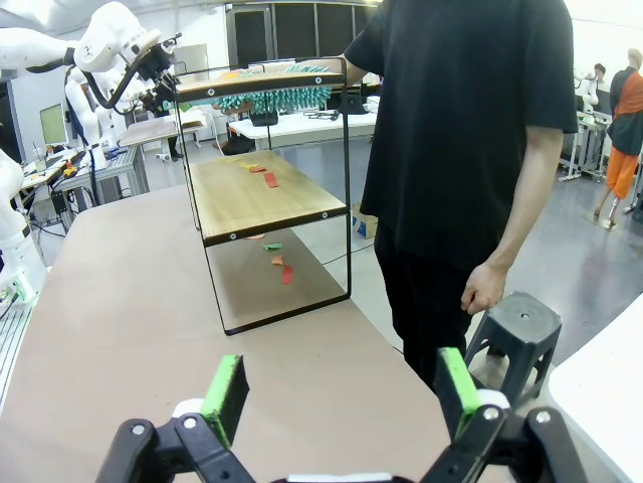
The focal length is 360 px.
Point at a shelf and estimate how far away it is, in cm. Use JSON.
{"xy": [262, 196], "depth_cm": 56.0}
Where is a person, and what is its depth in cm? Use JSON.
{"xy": [453, 151], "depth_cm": 56.1}
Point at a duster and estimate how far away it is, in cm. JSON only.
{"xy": [280, 99], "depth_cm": 45.5}
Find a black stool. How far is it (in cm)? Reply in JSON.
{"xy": [517, 327], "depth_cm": 105.6}
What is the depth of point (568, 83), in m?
0.406
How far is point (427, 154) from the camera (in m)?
0.594
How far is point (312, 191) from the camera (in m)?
0.570
